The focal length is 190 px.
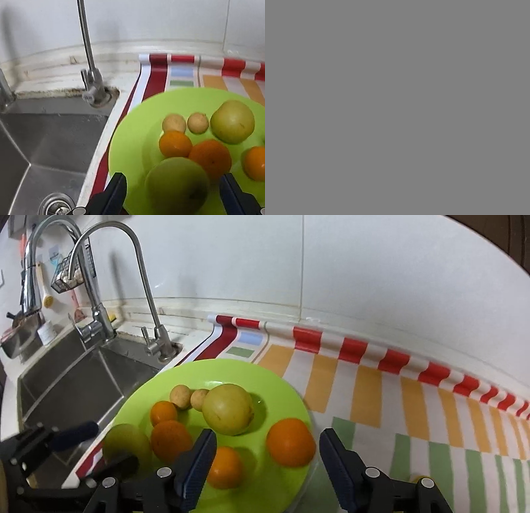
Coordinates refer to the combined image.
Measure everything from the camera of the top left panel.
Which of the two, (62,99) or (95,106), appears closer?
(95,106)

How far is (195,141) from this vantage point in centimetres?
20.0

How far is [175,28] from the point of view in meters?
0.312

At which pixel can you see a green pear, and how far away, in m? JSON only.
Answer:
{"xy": [177, 189], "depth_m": 0.109}

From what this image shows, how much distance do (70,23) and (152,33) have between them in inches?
6.83

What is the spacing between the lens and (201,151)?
0.484 ft

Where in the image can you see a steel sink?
(10, 153)

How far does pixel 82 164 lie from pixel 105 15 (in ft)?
1.055

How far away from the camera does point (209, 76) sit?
323 mm

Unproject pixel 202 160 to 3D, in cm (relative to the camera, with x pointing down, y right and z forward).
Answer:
(4.5, 5.8, 14.3)

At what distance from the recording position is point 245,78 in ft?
1.012

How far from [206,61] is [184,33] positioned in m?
0.068

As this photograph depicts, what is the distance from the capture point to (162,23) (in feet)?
1.026

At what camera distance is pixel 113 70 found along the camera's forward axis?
14.78 inches

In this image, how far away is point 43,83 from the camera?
0.405 meters

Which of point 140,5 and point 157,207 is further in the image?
point 140,5

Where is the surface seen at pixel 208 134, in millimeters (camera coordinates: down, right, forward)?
(32, 90, 204)

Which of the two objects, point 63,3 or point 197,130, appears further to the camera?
point 63,3

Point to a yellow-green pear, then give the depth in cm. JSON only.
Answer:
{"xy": [232, 122], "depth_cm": 16.9}

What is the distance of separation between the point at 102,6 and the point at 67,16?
0.081 meters
